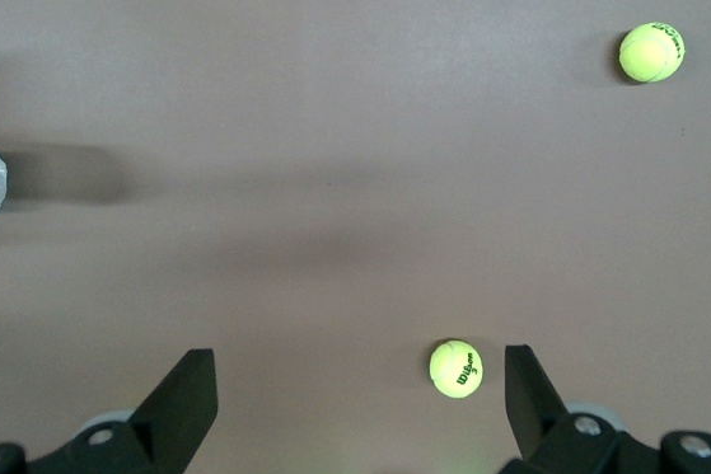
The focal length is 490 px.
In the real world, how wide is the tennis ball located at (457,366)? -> 6.9 cm or so.
